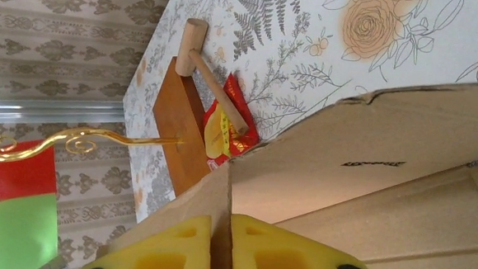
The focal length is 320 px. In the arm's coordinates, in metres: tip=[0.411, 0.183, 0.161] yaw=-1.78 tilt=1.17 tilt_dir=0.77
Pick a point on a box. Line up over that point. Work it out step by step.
Box: pixel (367, 149)
Going straight down, the gripper lands at: (475, 189)
Error right in the picture ≈ 0.006 m (measured in the arm's xy plane; from this camera angle, the point appears left of the landing spot)
Error up in the picture ≈ 0.023 m
Picture right, in the arm's axes = (cos(yaw), sin(yaw)) = (cos(-1.78), sin(-1.78)) = (-0.208, -0.978)
Picture up, in the arm's axes = (-sin(yaw), cos(yaw)) = (0.978, -0.208)
Move = error right · picture right + error up · picture up = 0.006 · (-0.208, -0.978) + 0.023 · (0.978, -0.208) = (0.021, -0.011) m
Target = tip + move = (0.411, 0.183) + (0.021, -0.011) = (0.432, 0.172) m
Distance to move = √(0.021² + (-0.011)²) = 0.024 m
Lined up before moving (within 0.02 m)? 0.024 ≥ 0.02, so no
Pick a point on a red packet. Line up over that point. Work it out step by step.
Red packet: pixel (224, 143)
Going straight down, the gripper lands at: (475, 189)
Error right in the picture ≈ -0.199 m
Error up in the picture ≈ 0.024 m
Picture right, in the arm's axes = (cos(yaw), sin(yaw)) = (cos(-1.78), sin(-1.78)) = (-0.208, -0.978)
Picture up, in the arm's axes = (-sin(yaw), cos(yaw)) = (0.978, -0.208)
Move = error right · picture right + error up · picture up = -0.199 · (-0.208, -0.978) + 0.024 · (0.978, -0.208) = (0.065, 0.190) m
Target = tip + move = (0.411, 0.183) + (0.065, 0.190) = (0.476, 0.373) m
Distance to move = √(0.065² + 0.190²) = 0.201 m
Lined up before moving (within 0.02 m)? 0.201 ≥ 0.02, so no
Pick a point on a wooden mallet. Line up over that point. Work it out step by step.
Wooden mallet: pixel (189, 59)
Going straight down, the gripper lands at: (475, 189)
Error right in the picture ≈ -0.292 m
Error up in the picture ≈ 0.132 m
Picture right, in the arm's axes = (cos(yaw), sin(yaw)) = (cos(-1.78), sin(-1.78)) = (-0.208, -0.978)
Picture up, in the arm's axes = (-sin(yaw), cos(yaw)) = (0.978, -0.208)
Move = error right · picture right + error up · picture up = -0.292 · (-0.208, -0.978) + 0.132 · (0.978, -0.208) = (0.190, 0.258) m
Target = tip + move = (0.411, 0.183) + (0.190, 0.258) = (0.601, 0.441) m
Distance to move = √(0.190² + 0.258²) = 0.320 m
Lined up before moving (within 0.02 m)? 0.320 ≥ 0.02, so no
